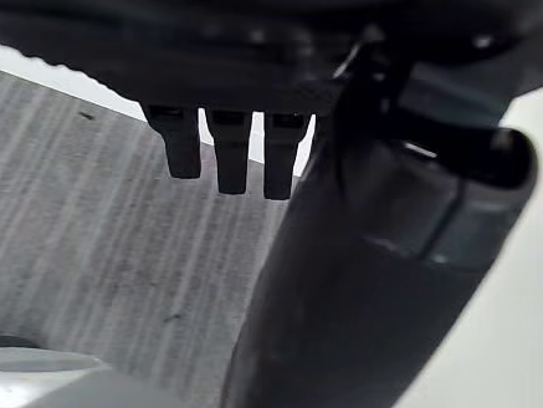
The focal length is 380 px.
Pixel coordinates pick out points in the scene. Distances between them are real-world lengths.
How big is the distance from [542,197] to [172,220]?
54.9 cm

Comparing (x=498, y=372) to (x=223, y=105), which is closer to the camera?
(x=223, y=105)

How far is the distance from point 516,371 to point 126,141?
0.673 meters

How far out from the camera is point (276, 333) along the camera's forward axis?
2.81 inches

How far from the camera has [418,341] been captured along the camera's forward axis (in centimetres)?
6.2

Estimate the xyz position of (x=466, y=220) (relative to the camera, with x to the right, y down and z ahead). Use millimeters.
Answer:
(26, 2, 50)

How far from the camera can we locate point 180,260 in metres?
0.663

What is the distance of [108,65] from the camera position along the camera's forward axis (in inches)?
2.42

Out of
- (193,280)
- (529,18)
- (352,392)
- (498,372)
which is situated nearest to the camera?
(529,18)

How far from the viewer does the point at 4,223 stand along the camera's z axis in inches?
24.39

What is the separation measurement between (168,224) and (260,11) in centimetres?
65.9

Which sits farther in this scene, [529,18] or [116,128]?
[116,128]

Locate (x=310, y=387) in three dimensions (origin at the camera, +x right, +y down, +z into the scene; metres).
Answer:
(0.007, 0.035, 0.073)

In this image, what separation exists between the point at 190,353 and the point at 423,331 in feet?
2.012

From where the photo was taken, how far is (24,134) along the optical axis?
67.0 centimetres

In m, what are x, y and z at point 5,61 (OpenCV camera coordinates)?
(-0.441, -0.237, 0.643)

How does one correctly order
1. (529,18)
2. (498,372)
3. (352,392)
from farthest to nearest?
(498,372)
(352,392)
(529,18)

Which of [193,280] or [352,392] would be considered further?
[193,280]

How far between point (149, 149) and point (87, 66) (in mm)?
689

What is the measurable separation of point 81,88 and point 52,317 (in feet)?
1.262

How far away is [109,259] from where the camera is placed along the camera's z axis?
0.638m

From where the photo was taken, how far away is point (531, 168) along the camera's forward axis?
0.169 ft

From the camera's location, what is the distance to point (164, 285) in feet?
2.106
